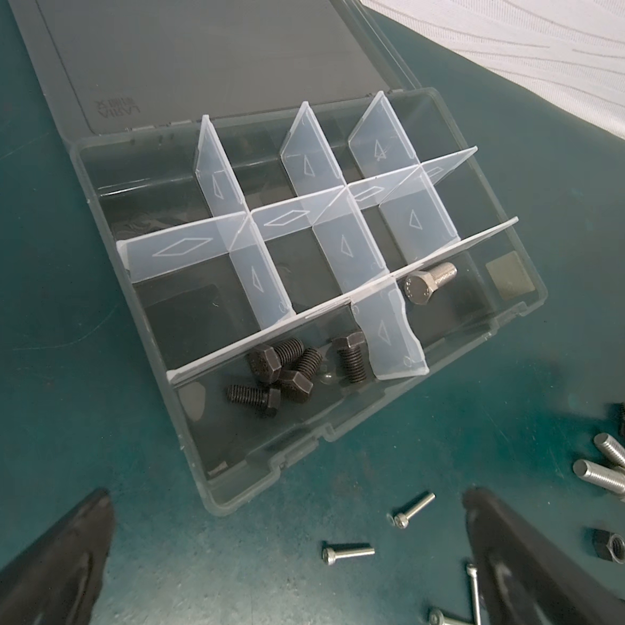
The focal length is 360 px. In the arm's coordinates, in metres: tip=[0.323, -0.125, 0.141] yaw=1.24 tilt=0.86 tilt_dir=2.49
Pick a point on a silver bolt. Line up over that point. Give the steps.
Silver bolt: pixel (427, 283)
Going straight down, the gripper lands at: (220, 484)
Offset right in the image: about 0.155 m
Offset up in the image: about 0.128 m
Image right, in the arm's axes = (cos(yaw), sin(yaw)) = (cos(1.24), sin(1.24)) = (0.325, 0.946)
Image up, in the arm's axes = (-sin(yaw), cos(yaw)) = (-0.946, 0.325)
Move = offset right * image right + offset up * image up = 0.155 * (0.325, 0.946) + 0.128 * (-0.946, 0.325) = (-0.071, 0.188) m
Target = tip + move = (0.323, -0.125) + (-0.071, 0.188) = (0.252, 0.063) m
Distance to move = sqrt((-0.071)^2 + 0.188^2) = 0.201 m
Lined up to begin with (within 0.02 m)? 0.201 >= 0.02, so no
